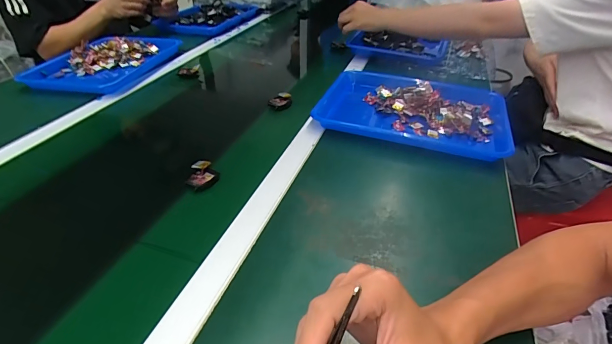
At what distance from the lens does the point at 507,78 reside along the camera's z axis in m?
1.90

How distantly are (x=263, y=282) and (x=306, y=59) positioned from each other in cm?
153.8

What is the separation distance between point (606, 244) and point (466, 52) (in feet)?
2.42

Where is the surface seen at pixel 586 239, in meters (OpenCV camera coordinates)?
(0.280, 0.067, 0.347)

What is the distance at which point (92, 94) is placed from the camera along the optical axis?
0.72m

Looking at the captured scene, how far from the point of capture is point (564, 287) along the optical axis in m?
0.31

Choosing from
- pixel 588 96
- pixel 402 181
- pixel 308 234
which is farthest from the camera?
pixel 588 96

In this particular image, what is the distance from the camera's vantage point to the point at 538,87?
0.91 metres

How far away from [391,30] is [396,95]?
0.31 meters

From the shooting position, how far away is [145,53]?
913 mm

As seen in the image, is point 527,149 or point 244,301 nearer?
point 244,301

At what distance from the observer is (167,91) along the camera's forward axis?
77.4 centimetres

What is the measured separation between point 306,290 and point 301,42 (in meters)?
1.44

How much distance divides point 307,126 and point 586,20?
1.904 ft

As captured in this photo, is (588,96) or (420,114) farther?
(588,96)

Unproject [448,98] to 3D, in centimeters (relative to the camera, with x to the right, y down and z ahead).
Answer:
(27.4, -14.3, 67.0)

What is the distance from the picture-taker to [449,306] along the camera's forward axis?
0.28m

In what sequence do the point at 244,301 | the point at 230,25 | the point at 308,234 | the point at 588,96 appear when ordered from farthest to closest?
the point at 230,25 → the point at 588,96 → the point at 308,234 → the point at 244,301

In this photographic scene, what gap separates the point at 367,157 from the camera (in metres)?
0.57

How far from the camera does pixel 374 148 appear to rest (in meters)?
0.59

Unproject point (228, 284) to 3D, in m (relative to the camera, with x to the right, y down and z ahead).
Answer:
(-0.082, 0.120, 0.367)

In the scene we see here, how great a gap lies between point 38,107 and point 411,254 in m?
0.77

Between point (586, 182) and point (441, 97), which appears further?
point (586, 182)
